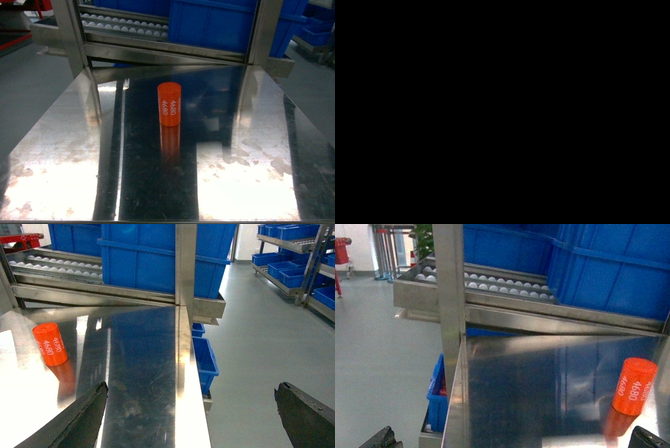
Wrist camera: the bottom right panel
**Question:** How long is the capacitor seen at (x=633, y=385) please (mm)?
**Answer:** 95 mm

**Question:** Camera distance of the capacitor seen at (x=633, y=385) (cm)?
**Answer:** 41.8 cm

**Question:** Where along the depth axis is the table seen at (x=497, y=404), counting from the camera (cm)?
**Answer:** 47.4 cm

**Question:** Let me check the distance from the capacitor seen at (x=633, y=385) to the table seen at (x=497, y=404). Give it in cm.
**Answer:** 21.7 cm

